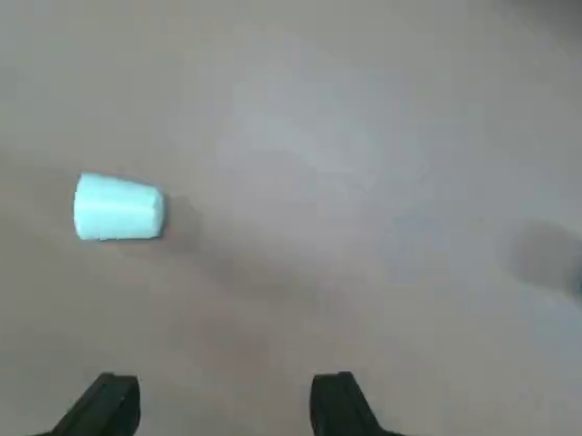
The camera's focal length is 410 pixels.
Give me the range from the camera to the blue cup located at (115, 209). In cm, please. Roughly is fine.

roughly 43 centimeters

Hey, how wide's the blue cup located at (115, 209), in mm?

roughly 66 millimeters

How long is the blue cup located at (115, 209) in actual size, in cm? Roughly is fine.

roughly 9 centimeters

